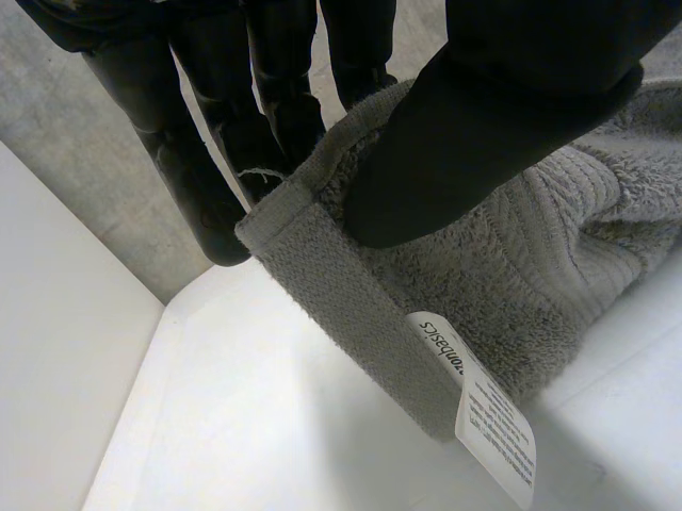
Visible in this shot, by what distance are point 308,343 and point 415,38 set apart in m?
0.518

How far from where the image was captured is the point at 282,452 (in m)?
0.229

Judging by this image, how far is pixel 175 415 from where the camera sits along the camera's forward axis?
0.344 metres

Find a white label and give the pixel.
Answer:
[481, 405]

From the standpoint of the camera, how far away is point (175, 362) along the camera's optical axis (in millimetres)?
436

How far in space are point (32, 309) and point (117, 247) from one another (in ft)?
0.742

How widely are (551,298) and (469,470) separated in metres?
0.073

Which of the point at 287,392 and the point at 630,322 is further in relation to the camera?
the point at 287,392

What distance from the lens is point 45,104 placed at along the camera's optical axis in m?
0.550

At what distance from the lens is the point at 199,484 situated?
0.828ft

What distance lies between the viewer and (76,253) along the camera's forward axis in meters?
0.538

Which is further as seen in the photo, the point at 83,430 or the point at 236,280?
the point at 236,280

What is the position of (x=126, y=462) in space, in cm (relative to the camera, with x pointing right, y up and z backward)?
(-17.4, -16.4, -33.4)

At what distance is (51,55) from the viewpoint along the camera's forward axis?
53.4 centimetres

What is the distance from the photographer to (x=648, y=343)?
152mm

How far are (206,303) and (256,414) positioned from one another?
285mm

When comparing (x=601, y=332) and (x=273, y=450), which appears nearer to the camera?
(x=601, y=332)

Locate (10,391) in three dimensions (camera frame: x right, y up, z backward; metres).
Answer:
(-0.272, -0.109, -0.340)
